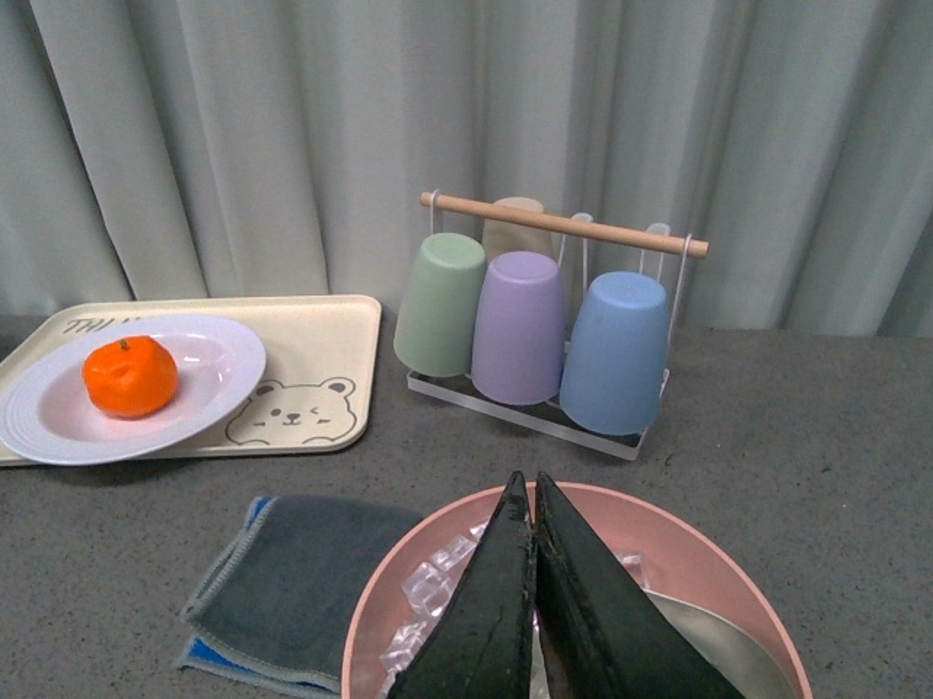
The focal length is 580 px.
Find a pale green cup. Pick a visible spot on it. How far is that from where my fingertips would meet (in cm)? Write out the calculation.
Where the fingertips would meet: at (512, 486), depth ≈ 10.0 cm
Pale green cup: at (448, 270), depth ≈ 45.4 cm
Ahead = object depth - fingertip depth = 45.4 - 10.0 = 35.4 cm
Right of the fingertips ≈ -2.3 cm
Down from the fingertips ≈ -9.0 cm
Distance = √(ahead² + right² + down²) = √(35.4² + (-2.3)² + (-9.0)²) = 36.6 cm
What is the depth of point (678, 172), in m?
0.590
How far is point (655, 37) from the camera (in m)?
0.548
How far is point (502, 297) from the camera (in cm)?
43.5
